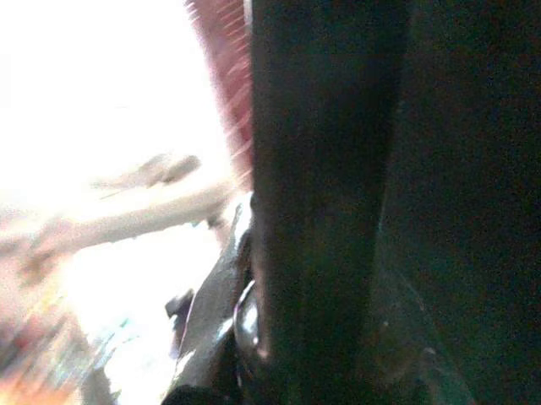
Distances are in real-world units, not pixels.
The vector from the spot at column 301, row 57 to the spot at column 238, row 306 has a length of 4cm.
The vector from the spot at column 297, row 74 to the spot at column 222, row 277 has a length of 4cm.
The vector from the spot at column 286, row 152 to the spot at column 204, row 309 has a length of 3cm.
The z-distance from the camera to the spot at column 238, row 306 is 6cm.
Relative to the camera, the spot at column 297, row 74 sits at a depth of 5cm.
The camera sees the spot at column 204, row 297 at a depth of 7cm.
